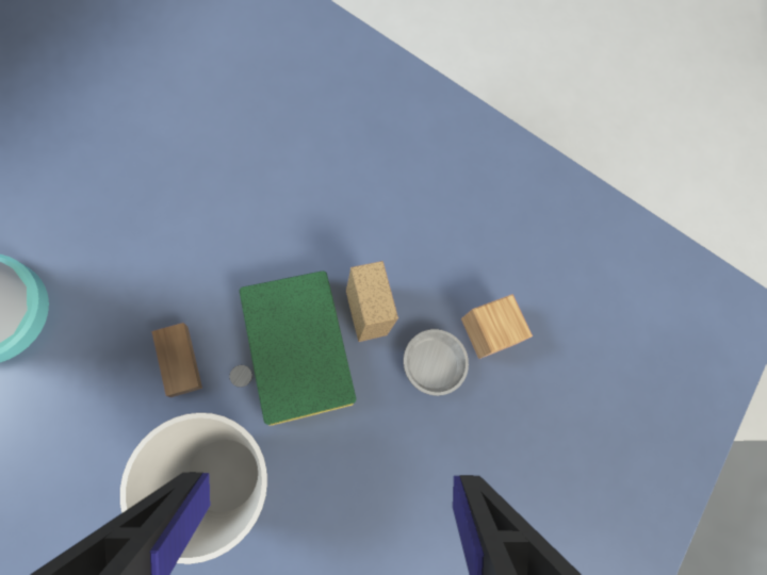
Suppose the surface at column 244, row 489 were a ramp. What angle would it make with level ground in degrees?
0
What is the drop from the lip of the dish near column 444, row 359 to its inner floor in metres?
0.012
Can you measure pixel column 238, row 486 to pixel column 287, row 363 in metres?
0.103
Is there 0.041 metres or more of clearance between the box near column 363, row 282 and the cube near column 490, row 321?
Yes.
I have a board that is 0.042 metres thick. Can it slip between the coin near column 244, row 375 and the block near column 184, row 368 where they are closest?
No.
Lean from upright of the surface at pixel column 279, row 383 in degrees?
90
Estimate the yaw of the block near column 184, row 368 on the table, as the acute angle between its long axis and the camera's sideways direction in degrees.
72
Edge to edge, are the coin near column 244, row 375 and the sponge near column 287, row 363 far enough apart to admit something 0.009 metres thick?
No.
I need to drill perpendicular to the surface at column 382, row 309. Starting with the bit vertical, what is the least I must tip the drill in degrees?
0
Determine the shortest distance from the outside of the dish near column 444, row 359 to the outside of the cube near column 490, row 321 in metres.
0.013
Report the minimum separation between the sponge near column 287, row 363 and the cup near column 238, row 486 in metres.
0.017
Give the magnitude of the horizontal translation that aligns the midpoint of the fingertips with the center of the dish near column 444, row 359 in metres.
0.122
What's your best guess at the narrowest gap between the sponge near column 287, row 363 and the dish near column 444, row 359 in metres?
0.046
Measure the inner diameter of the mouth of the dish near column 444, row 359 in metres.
0.051
